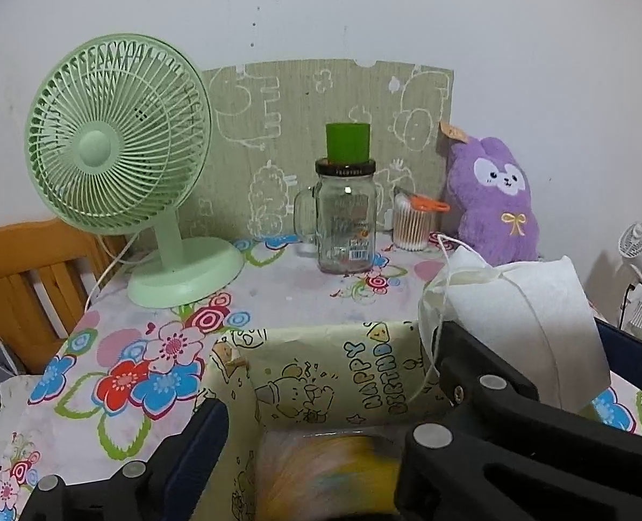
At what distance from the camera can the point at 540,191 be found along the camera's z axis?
1.706 feet

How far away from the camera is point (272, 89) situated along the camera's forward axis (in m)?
0.439

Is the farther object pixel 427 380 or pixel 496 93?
pixel 496 93

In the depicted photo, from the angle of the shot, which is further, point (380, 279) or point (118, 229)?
point (380, 279)

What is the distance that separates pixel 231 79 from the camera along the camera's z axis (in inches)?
16.73

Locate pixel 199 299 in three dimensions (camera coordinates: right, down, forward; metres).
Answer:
(-0.148, 0.044, 0.381)

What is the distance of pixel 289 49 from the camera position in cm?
41.0

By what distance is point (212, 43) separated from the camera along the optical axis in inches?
15.40

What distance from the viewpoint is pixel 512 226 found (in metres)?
0.397

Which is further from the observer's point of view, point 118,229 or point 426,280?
point 426,280

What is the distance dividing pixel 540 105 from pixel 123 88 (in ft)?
1.979

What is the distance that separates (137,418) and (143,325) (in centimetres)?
13.8

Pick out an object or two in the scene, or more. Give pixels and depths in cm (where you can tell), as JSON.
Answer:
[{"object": "wooden headboard", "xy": [3, 283]}, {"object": "box", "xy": [325, 369], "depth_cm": 17.8}]

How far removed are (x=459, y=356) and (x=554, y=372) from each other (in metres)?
0.040

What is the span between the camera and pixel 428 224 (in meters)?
0.459

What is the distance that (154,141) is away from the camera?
0.259 meters

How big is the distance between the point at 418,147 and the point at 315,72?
195mm

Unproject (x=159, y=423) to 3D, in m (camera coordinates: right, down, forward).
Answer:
(-0.133, 0.126, 0.222)
